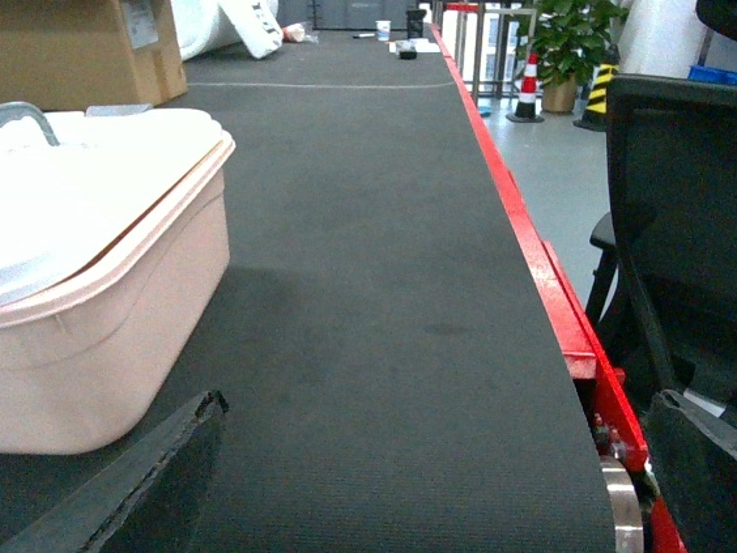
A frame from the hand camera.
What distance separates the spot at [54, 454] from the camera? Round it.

About 0.35 metres

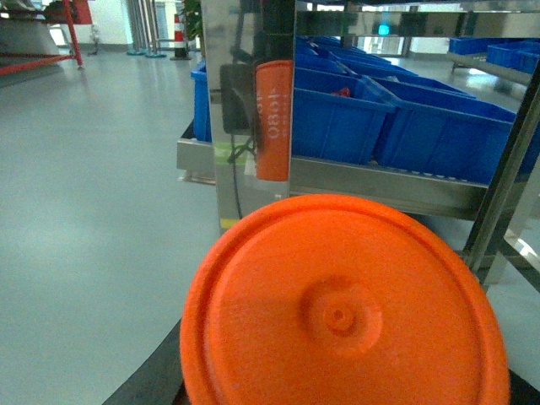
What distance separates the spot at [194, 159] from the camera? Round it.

About 0.81 metres

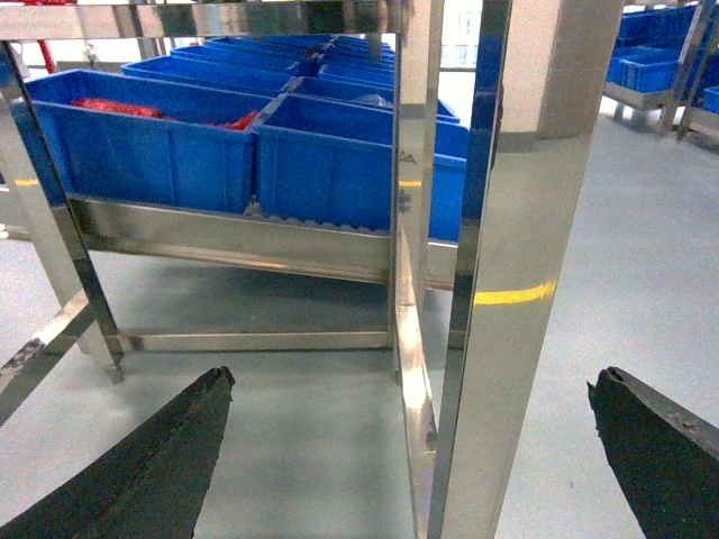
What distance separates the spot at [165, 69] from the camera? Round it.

About 1.38 metres

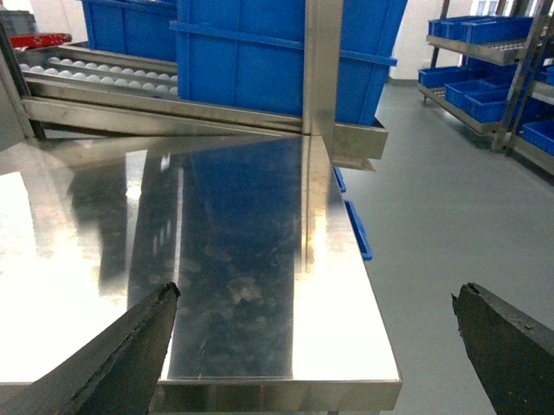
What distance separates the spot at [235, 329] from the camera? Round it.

About 0.29 metres

